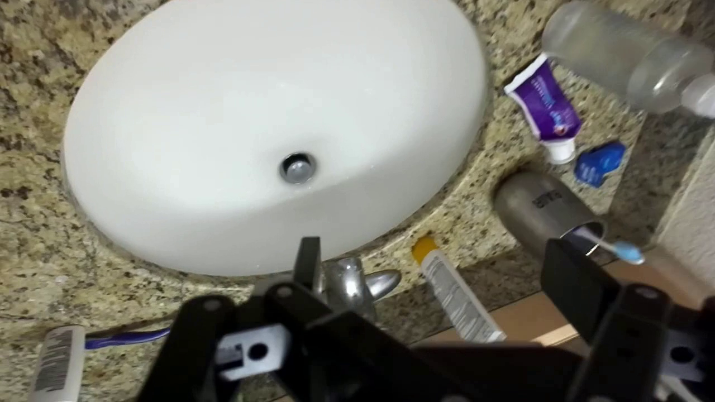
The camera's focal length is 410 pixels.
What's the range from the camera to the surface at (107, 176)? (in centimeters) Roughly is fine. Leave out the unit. 35
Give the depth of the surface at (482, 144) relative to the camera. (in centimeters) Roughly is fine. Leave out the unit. 46
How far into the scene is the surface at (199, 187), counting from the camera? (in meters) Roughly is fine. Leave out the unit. 0.39
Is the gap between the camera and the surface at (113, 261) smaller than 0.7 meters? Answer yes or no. Yes
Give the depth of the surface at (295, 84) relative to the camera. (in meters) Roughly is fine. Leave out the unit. 0.35
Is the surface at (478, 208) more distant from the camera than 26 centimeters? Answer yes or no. Yes
